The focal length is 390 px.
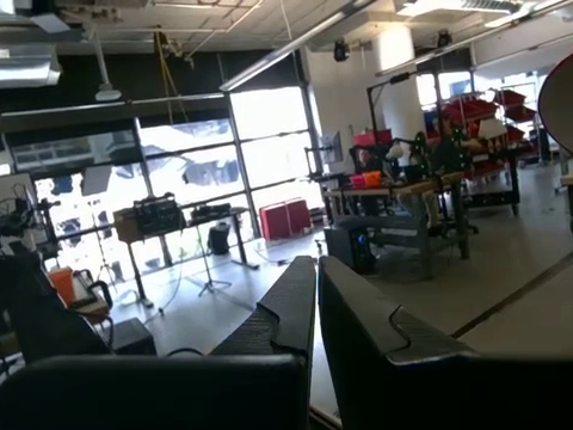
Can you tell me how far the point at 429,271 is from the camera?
136.72 inches

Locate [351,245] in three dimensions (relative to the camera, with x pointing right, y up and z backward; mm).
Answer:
(636, -296, -3797)

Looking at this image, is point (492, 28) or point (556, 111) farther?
point (492, 28)

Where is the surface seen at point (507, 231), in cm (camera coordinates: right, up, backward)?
(244.6, -17.6, -424.9)

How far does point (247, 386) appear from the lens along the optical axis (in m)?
0.04

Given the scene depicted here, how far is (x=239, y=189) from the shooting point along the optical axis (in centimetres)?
524.3

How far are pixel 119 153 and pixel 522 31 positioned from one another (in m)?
5.49

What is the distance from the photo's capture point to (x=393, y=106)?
4.99 meters

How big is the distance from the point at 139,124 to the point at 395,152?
3.02m

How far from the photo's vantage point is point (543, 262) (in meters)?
3.26

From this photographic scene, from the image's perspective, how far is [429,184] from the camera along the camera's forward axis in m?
3.49

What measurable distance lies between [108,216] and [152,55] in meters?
2.05

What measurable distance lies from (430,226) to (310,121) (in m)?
2.51

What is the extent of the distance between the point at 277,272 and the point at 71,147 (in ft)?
8.89

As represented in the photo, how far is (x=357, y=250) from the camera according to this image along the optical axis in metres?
3.83

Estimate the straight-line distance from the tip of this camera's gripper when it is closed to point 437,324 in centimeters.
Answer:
280.7

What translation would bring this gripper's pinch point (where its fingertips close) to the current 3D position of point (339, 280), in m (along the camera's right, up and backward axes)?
(0.001, 0.003, 0.022)

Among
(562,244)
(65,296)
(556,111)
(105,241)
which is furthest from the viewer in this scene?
(105,241)

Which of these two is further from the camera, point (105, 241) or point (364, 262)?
point (105, 241)

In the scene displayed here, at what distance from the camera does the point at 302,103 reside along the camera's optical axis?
556.7cm

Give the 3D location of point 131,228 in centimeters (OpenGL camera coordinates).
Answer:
(-159.7, -14.0, -400.3)

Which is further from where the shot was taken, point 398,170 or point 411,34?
point 411,34

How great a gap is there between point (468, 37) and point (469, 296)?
13.496ft

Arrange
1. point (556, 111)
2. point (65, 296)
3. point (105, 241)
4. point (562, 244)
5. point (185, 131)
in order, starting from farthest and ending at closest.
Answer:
point (185, 131) > point (105, 241) > point (562, 244) > point (65, 296) > point (556, 111)

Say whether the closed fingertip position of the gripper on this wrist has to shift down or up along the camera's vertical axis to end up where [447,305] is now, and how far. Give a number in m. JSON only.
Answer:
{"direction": "down", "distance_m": 0.647}

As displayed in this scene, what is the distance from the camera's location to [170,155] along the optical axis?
15.948 feet

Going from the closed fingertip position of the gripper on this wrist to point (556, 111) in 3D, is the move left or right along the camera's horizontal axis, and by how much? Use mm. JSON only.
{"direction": "right", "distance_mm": 180}
